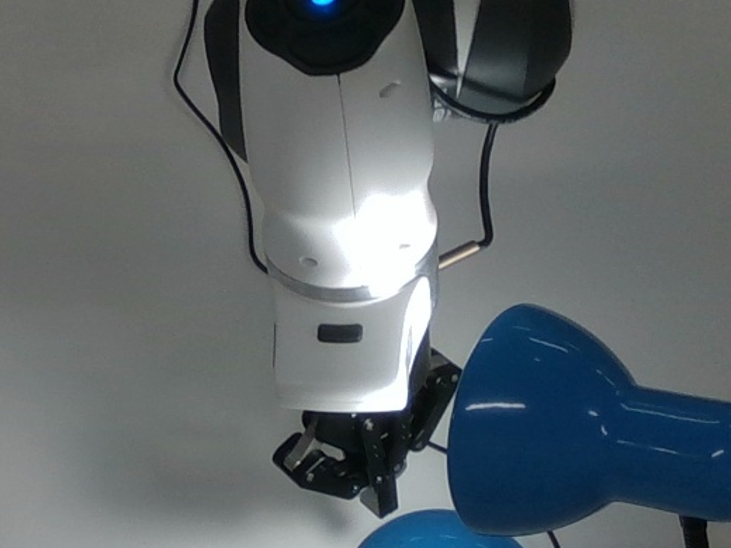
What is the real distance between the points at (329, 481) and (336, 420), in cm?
4.6
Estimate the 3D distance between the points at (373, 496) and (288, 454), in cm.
8.8
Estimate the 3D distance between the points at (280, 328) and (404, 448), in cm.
17.8
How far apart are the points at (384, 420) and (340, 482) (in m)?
0.045
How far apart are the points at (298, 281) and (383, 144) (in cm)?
9.0
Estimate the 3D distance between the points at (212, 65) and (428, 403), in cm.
25.0
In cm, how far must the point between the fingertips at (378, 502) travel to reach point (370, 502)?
2.0
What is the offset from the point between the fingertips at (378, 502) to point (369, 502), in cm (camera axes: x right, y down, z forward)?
-0.9, -0.2, -1.8
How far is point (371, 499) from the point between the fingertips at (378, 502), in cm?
2.1
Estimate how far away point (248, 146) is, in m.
0.574
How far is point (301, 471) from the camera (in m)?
0.706
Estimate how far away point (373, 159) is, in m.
0.548
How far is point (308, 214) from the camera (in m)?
0.572
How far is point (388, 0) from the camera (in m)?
0.527
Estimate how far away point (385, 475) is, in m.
0.765
